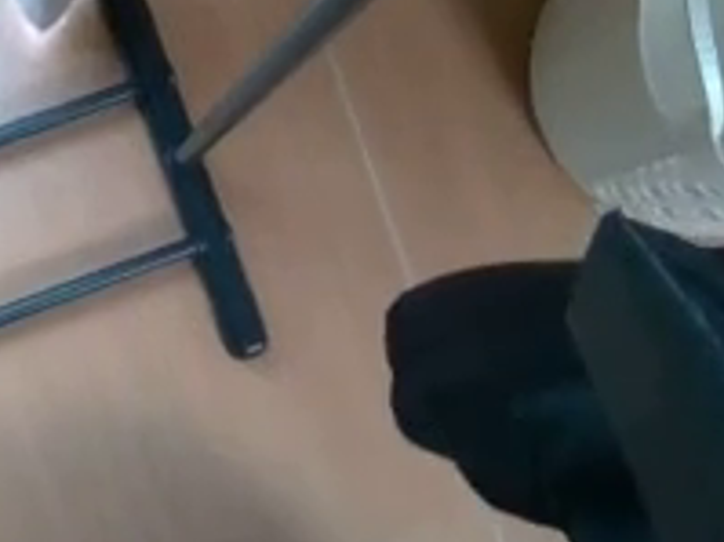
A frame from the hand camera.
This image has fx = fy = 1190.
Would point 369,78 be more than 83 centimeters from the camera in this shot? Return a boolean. True
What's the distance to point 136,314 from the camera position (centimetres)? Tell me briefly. In this image, the depth of point 136,314 is roughly 115.6 centimeters.
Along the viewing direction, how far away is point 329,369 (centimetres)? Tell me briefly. The camera is separated from point 329,369 by 120.8 centimeters.
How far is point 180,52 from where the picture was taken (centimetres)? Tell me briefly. Point 180,52 is at a depth of 119.3 centimeters.
